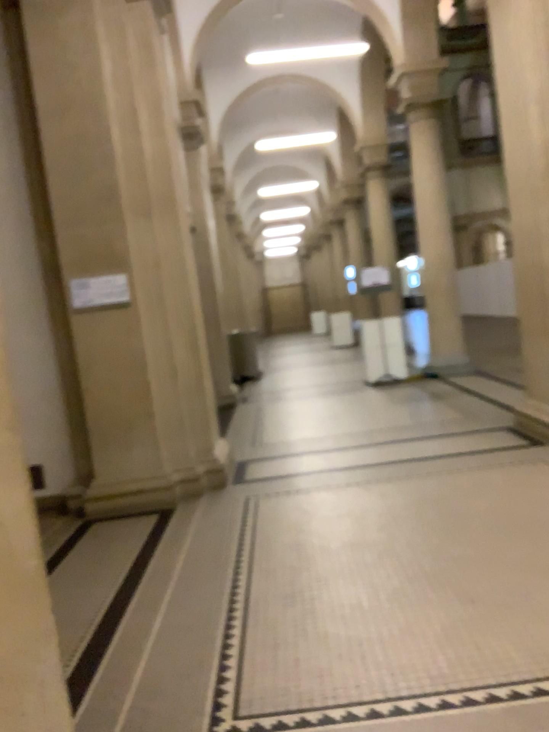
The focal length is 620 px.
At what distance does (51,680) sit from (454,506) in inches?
115

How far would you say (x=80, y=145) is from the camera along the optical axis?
4633mm

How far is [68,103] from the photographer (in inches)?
181

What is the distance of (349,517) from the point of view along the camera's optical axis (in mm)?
3971

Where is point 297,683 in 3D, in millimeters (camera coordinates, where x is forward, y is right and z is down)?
(2330, 82, 1201)

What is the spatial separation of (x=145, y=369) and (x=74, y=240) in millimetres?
1110

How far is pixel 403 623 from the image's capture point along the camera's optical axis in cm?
262

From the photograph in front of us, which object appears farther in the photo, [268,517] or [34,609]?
[268,517]

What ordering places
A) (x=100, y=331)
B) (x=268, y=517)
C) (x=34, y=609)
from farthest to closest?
1. (x=100, y=331)
2. (x=268, y=517)
3. (x=34, y=609)

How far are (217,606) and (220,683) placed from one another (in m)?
0.63

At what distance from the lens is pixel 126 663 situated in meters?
2.62

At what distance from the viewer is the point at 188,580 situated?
11.0 feet

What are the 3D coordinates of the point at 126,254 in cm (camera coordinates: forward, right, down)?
(474, -115, -84)

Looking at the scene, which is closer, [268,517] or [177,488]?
[268,517]

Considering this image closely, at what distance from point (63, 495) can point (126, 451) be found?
0.58 m

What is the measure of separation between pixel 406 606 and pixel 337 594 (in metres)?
0.35

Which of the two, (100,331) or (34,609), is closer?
(34,609)

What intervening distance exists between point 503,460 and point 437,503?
1.01 meters

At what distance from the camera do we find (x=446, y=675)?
7.40 feet

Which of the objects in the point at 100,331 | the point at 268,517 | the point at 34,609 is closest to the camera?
the point at 34,609

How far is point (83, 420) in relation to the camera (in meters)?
4.85

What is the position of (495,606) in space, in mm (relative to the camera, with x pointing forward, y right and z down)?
(2668, 943, 1043)

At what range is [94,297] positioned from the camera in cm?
475
